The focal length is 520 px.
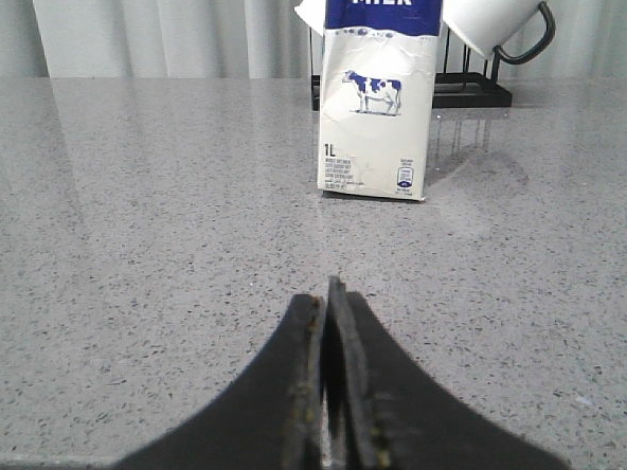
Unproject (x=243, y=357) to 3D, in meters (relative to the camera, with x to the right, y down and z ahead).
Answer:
(-0.030, 0.053, 0.229)

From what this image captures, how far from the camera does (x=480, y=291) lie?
266mm

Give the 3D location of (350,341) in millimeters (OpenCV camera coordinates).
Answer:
(7, 19, 96)

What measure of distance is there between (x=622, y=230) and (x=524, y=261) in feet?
0.26

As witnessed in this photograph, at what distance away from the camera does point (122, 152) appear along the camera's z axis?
46.8 cm

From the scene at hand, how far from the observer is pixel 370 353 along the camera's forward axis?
0.09 meters

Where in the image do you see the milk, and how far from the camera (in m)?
(378, 96), 0.327 m

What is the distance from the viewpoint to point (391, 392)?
0.08 metres

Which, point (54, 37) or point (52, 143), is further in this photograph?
point (54, 37)

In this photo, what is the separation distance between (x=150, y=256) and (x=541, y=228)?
0.785 feet

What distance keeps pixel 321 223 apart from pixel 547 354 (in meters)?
0.16

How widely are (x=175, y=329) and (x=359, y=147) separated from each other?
0.564 feet

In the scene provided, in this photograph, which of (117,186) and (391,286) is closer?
(391,286)

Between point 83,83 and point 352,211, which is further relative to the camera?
point 83,83

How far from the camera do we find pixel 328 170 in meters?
0.36

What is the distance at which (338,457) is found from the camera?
0.335ft

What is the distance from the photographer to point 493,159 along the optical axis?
1.431 feet

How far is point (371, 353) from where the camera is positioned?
9.0 centimetres
